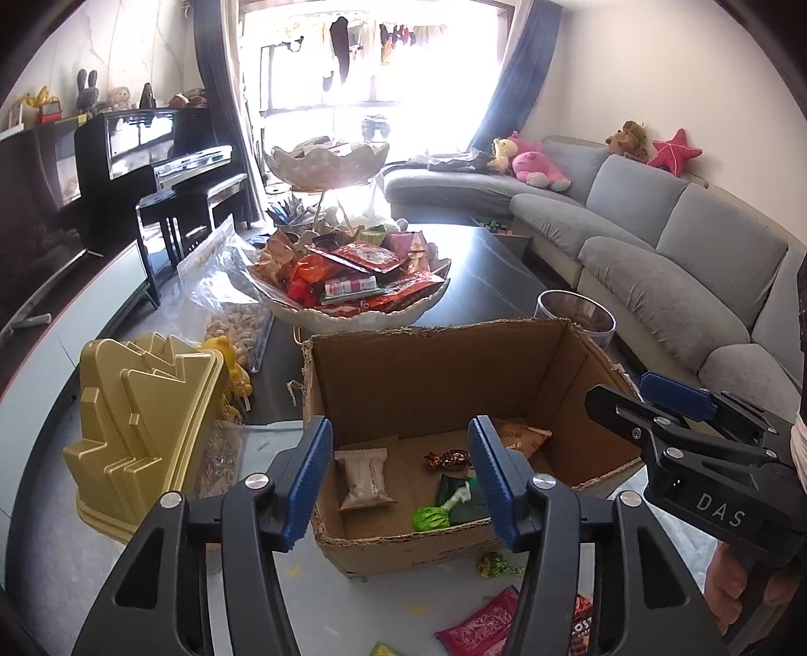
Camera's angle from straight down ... 54°
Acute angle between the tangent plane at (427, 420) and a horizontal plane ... 89°
